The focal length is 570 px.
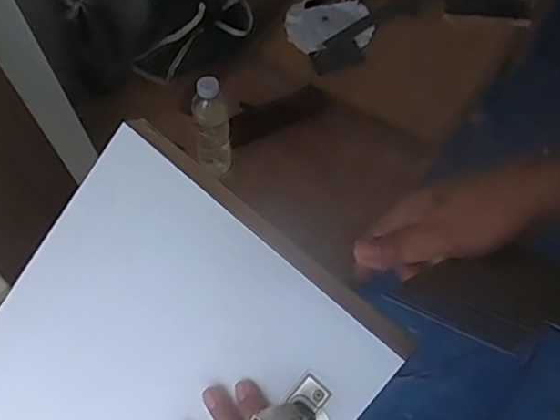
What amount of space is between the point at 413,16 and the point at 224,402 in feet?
3.28

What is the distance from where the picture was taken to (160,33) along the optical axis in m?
1.08

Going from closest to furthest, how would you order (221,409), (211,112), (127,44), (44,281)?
1. (221,409)
2. (44,281)
3. (211,112)
4. (127,44)

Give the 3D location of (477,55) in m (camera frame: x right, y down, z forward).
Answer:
(0.395, -0.309, 1.191)

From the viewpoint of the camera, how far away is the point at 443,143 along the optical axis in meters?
1.18

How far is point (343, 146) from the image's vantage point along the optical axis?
0.97m

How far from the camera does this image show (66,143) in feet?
2.62

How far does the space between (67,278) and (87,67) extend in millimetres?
491

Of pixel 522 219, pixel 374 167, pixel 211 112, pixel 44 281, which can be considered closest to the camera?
pixel 522 219

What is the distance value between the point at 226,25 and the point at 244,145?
0.24 metres

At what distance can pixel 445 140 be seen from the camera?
1.18 m

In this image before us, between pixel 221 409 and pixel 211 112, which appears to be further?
pixel 211 112

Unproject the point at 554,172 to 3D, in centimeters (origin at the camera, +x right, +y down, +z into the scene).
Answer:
(17.2, -2.3, 37.1)

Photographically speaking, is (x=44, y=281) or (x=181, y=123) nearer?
(x=44, y=281)

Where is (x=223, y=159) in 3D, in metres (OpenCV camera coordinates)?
(-0.095, -0.083, 0.958)

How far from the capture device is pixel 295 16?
1.22m

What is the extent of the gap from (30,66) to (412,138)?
0.62m

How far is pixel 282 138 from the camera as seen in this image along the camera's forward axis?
0.98m

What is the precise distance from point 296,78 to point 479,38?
0.38 metres

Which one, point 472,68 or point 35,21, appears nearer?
point 35,21

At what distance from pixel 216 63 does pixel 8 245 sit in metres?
0.57

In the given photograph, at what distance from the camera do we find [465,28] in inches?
47.16

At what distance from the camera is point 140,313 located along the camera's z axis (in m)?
0.63
